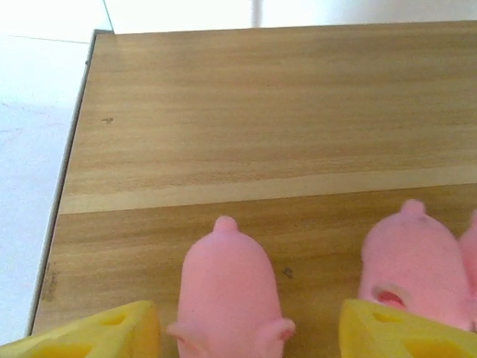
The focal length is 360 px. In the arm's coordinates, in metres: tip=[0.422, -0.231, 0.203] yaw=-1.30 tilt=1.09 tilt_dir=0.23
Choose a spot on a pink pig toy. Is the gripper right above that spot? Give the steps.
Pink pig toy: at (230, 331)
Where the gripper would land: (248, 319)
Offset right in the image ≈ -0.005 m
Offset up in the image ≈ -0.003 m
Image right, in the arm's axes = (cos(yaw), sin(yaw)) = (cos(-1.30), sin(-1.30)) = (0.267, -0.964)
Image up, in the arm's axes = (-sin(yaw), cos(yaw)) = (0.964, 0.267)
Move = offset right × image right + offset up × image up = -0.005 × (0.267, -0.964) + (-0.003) × (0.964, 0.267) = (-0.004, 0.004) m
New position = tip + move = (0.422, -0.231) + (-0.004, 0.004) = (0.418, -0.227) m
Distance to move = √((-0.004)² + 0.004²) = 0.006 m
Lined up (within 0.02 m)? 0.006 < 0.02, so yes
